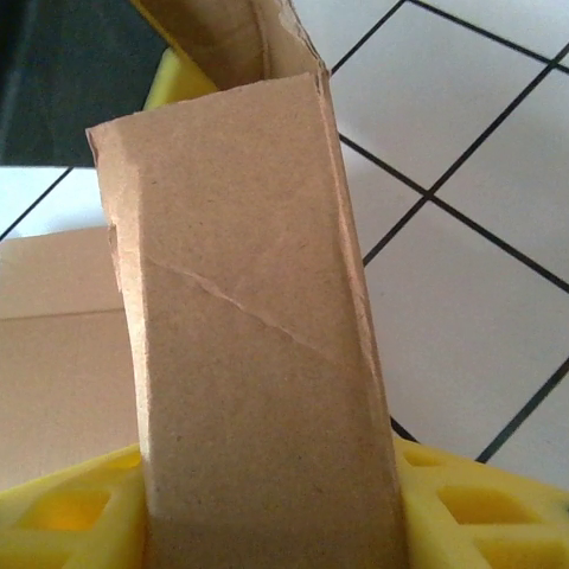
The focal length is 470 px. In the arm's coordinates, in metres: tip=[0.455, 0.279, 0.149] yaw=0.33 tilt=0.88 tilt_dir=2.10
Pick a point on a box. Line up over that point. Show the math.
Box: at (261, 417)
Going straight down, the gripper lands at: (273, 462)
Offset right in the picture ≈ 0.005 m (measured parallel to the ground, though from here the point appears left of the landing spot)
Offset up in the picture ≈ 0.005 m
Picture right, in the arm's axes = (cos(yaw), sin(yaw)) = (cos(0.33), sin(0.33)) = (0.946, 0.324)
Picture up, in the arm's axes = (-sin(yaw), cos(yaw)) = (-0.324, 0.946)
Move = offset right × picture right + offset up × picture up = 0.005 × (0.946, 0.324) + 0.005 × (-0.324, 0.946) = (0.003, 0.006) m
Goal = tip + move = (0.455, 0.279) + (0.003, 0.006) = (0.458, 0.285) m
Length of the move = √(0.003² + 0.006²) = 0.007 m
Already lined up (within 0.02 m)? 0.007 < 0.02, so yes
